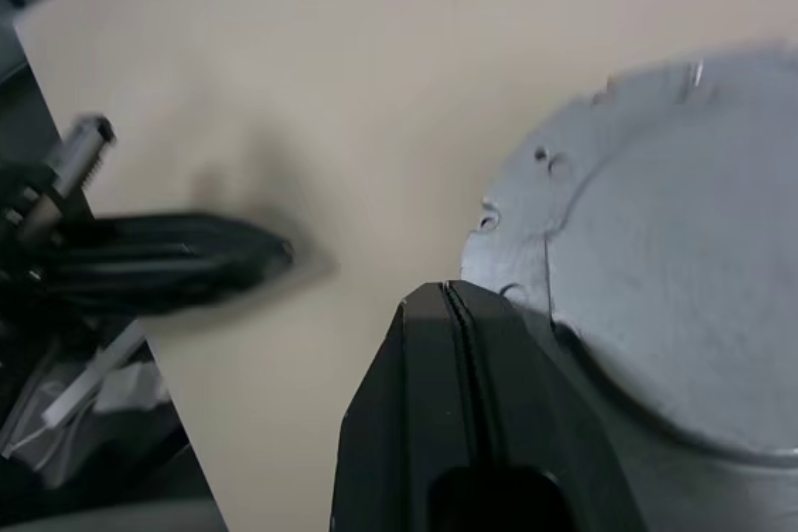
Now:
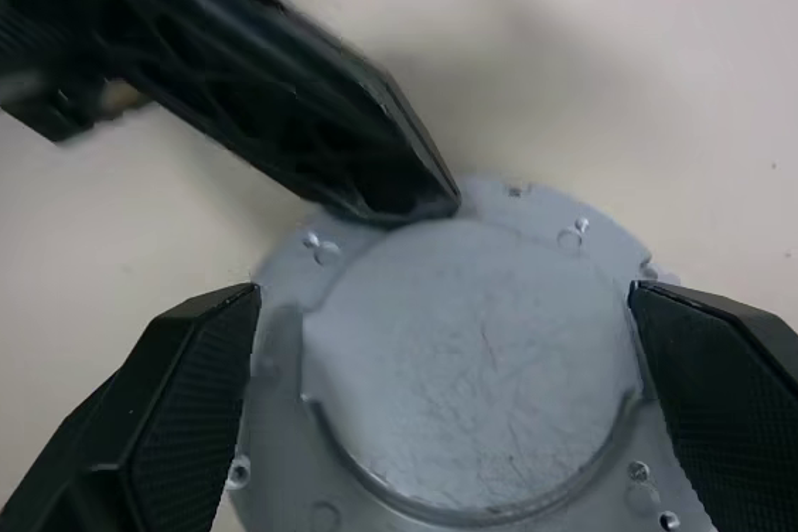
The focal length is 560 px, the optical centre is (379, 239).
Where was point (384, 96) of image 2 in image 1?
moved
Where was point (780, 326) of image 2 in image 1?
on the gripper
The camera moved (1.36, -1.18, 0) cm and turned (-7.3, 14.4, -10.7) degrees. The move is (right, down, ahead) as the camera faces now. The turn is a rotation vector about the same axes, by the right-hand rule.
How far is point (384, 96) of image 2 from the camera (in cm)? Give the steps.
Match in image 1: it moved, so can't triangulate
Estimated depth ~ 10.3 cm
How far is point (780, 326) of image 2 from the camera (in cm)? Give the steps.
Match in image 1: it moves with the camera, so can't triangulate
Estimated depth ~ 7.2 cm
